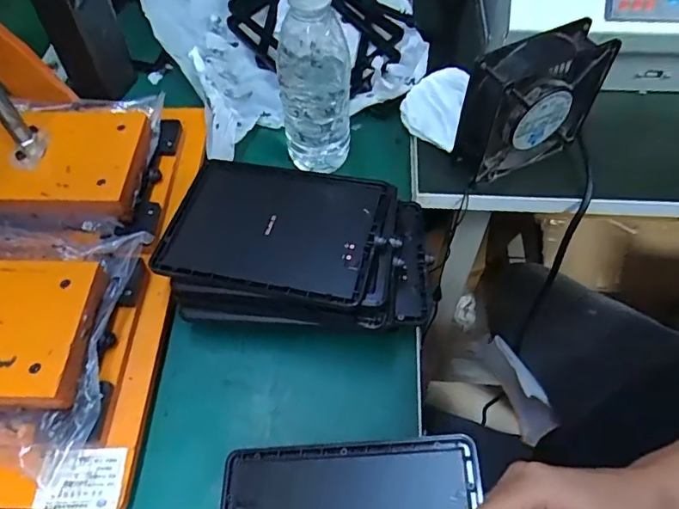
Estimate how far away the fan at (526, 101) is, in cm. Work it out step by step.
Edges: (458, 126), (615, 58)
Actual size ≈ 14.9 cm
Apparent size = sqrt((615 - 458)^2 + (126 - 58)^2) = 171 px
Focal length ≈ 510 px
Depth = focal length * actual size / apparent size = 510 * 14.9 / 171 = 44.4 cm
